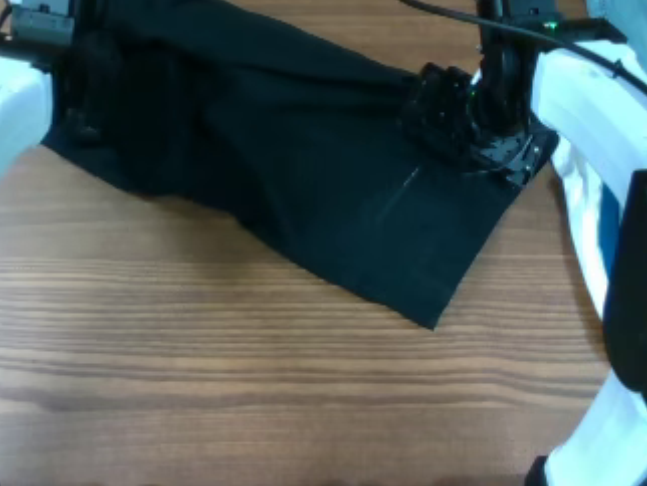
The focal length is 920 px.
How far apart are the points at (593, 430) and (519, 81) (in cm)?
25.7
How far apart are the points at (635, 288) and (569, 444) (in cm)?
21.1
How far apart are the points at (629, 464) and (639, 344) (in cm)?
13.9
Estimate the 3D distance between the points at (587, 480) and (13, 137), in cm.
46.0
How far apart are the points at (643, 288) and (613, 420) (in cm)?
13.7
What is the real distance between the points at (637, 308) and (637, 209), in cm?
5.4
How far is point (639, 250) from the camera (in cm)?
49.1
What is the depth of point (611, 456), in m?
0.596
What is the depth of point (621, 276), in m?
0.515
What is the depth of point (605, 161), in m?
0.578
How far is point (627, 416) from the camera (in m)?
0.560
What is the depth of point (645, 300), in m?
0.488
